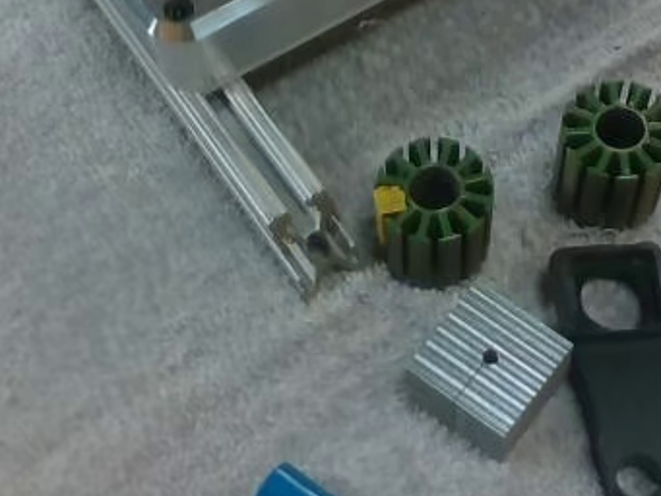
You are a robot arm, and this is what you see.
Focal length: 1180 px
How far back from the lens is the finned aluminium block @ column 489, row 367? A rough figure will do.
37cm.
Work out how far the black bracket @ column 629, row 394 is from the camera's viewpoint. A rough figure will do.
38cm.
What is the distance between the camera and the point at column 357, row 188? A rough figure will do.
44cm.
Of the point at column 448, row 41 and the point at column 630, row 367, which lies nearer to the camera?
The point at column 630, row 367.
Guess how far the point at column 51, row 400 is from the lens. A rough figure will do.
41cm.
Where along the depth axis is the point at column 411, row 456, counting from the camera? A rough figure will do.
39cm.
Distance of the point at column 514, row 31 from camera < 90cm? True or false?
True.
